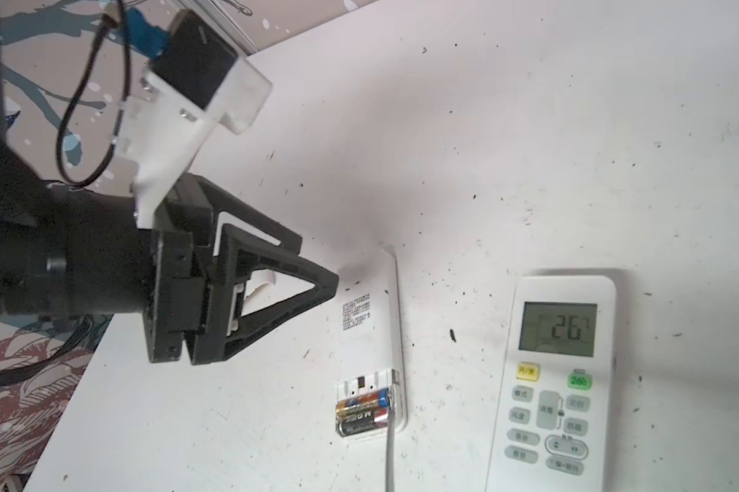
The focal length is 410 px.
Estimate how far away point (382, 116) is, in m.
0.42
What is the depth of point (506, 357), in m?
0.23
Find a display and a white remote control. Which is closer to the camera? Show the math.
Display: at (555, 324), depth: about 22.3 cm
White remote control: at (543, 490), depth: about 19.4 cm
Comparison: 19.4 < 22.3
Closer: white remote control
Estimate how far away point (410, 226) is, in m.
0.33
